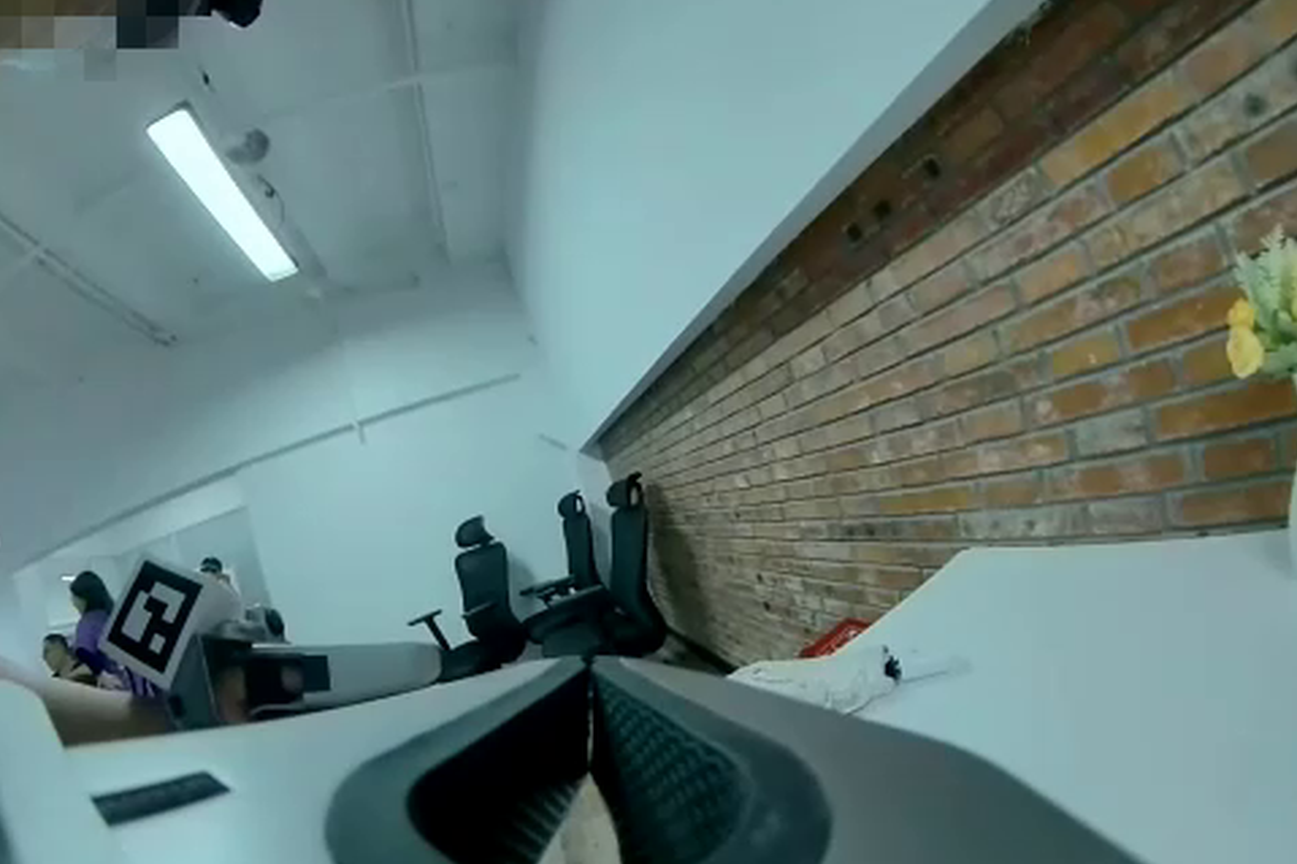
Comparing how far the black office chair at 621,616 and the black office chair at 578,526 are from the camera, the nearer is the black office chair at 621,616.
